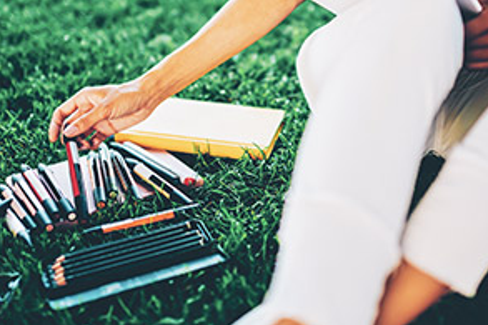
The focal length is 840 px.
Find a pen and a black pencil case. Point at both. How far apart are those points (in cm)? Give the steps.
Pen: pixel (139, 220), depth ≈ 94.1 cm
Black pencil case: pixel (129, 264), depth ≈ 85.7 cm
Difference in the image plane ≈ 3.3 cm
Depth difference = 94.1 − 85.7 = 8.4 cm
Total distance = √(difference in the image plane² + depth difference²) = √(3.3² + 8.4²) = 9.0 cm
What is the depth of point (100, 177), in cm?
97.8
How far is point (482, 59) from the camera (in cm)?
80.5
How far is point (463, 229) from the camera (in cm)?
68.5
